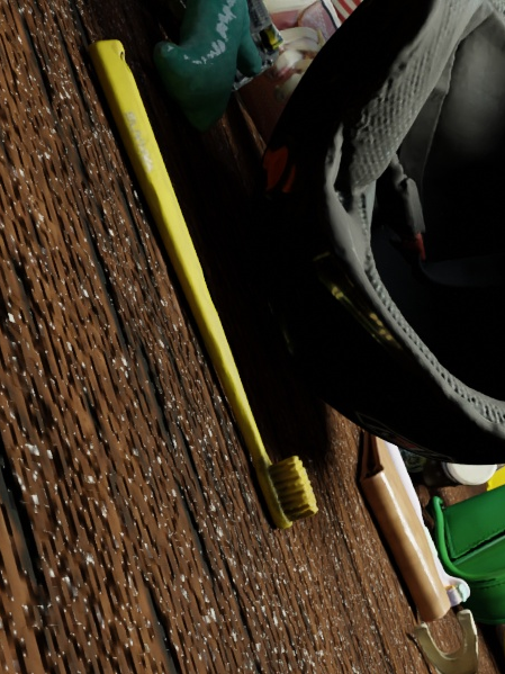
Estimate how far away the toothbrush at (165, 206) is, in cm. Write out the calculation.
Edges: (109, 39), (297, 519)
Actual size parallel to the image plane ≈ 19.1 cm
Apparent size = √((297 - 109)² + (519 - 39)²) = 516 px
Focal length ≈ 1030 px
Depth = focal length · actual size / apparent size = 1030 · 19.1 / 516 = 38.1 cm
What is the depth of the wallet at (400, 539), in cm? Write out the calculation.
Edges: (364, 434), (438, 619)
Actual size parallel to the image plane ≈ 12.8 cm
Apparent size = √((438 - 364)² + (619 - 434)²) = 199 px
Depth = focal length · actual size / apparent size = 1030 · 12.8 / 199 = 66.3 cm
